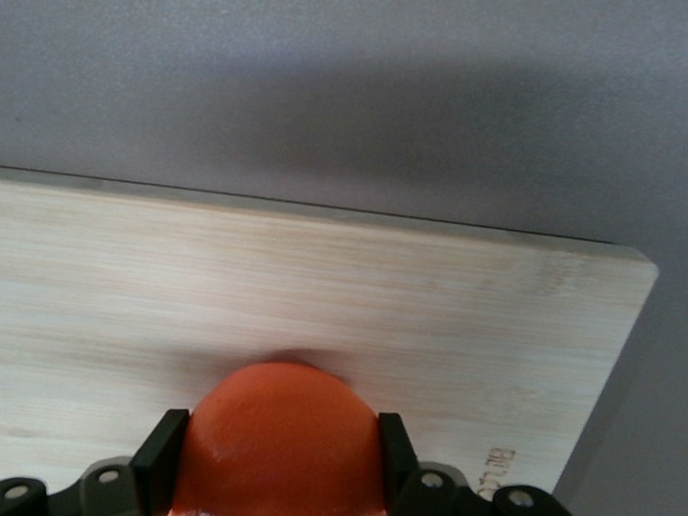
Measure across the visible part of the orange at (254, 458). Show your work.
True span ≈ 5.9 cm
Edges: (182, 458), (380, 458)
Span in the image = 380 - 182 = 198 px
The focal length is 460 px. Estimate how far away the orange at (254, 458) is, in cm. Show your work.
Depth = focal length * true span / span in the image = 460 * 5.9 / 198 = 13.7 cm
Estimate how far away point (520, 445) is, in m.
0.181
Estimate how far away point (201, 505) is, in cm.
12.6
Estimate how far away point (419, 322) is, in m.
0.159
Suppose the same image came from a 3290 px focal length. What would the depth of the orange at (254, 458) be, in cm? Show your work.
Depth = focal length * true span / span in the image = 3290 * 5.9 / 198 = 98.0 cm
